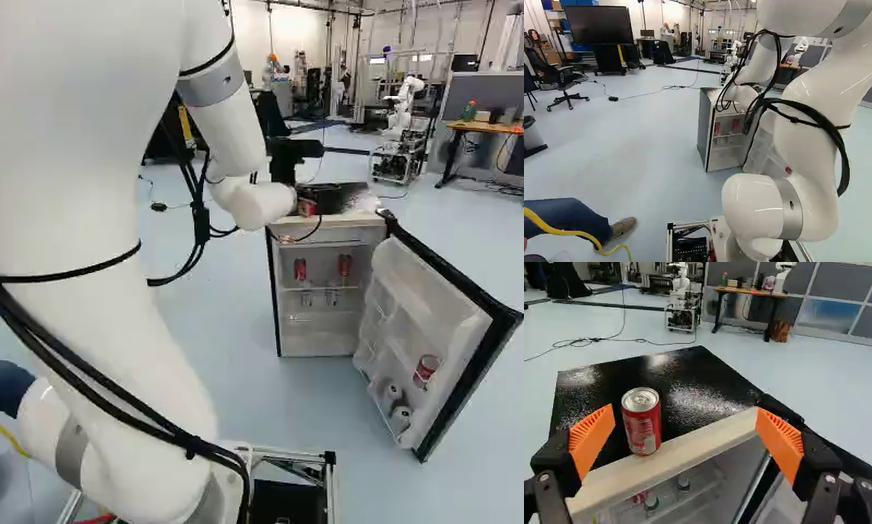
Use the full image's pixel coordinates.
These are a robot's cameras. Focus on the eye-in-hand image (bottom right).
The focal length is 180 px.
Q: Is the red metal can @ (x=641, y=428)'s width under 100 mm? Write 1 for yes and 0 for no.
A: 1
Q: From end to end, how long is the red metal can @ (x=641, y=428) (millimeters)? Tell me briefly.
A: Around 113 mm long.
